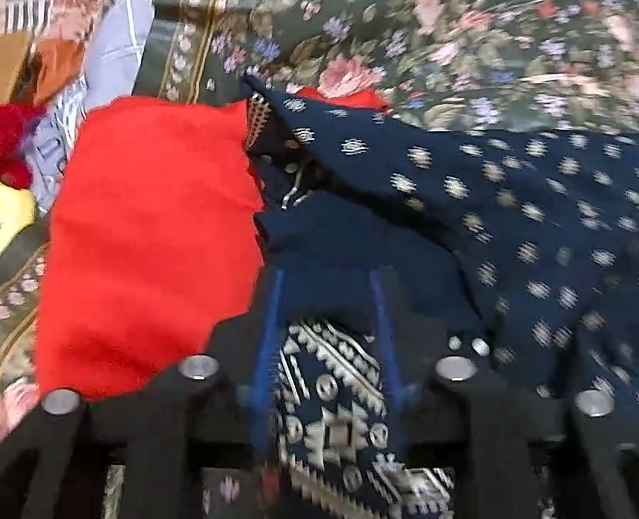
closest to lens, pixel x=449, y=171 or pixel x=166, y=464: pixel x=166, y=464
depth of pixel x=330, y=195: 26.0cm
pixel x=499, y=18 or pixel x=233, y=408 nearer camera: pixel x=233, y=408
pixel x=449, y=171–pixel x=566, y=274 distance: 9.5cm
pixel x=566, y=274 depth (from camera): 24.3cm
estimated depth of pixel x=560, y=32: 41.1cm
point-to-point distance pixel x=233, y=408–pixel x=499, y=18: 49.6cm
line length pixel x=330, y=195 to pixel x=560, y=32: 36.5cm
